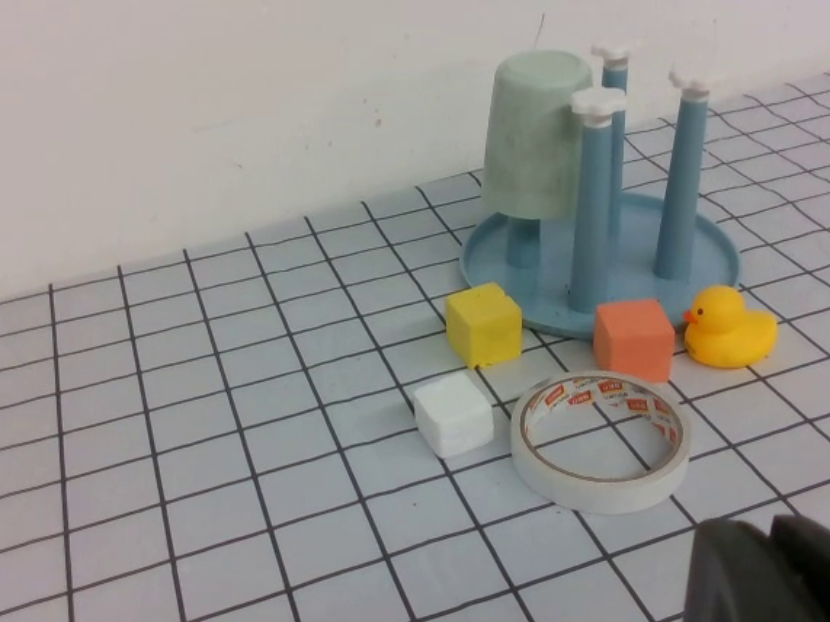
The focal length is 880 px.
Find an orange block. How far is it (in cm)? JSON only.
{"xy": [633, 333], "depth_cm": 45.6}
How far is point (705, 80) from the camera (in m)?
0.448
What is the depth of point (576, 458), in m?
0.429
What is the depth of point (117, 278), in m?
0.593
